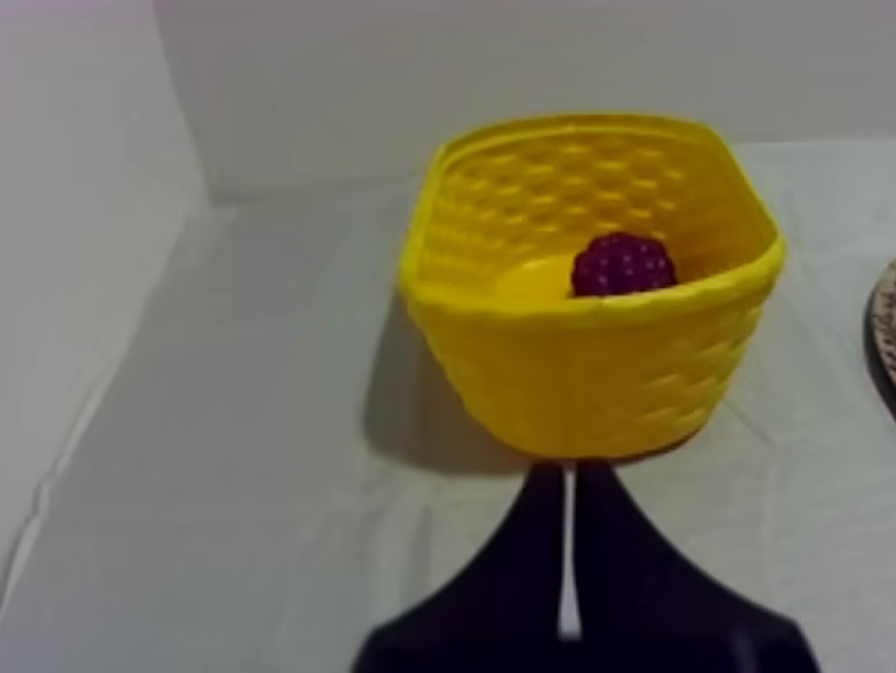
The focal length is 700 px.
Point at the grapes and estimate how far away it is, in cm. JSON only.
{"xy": [625, 262], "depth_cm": 42.8}
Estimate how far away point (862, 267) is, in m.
0.50
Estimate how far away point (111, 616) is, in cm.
30.3
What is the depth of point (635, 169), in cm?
48.9
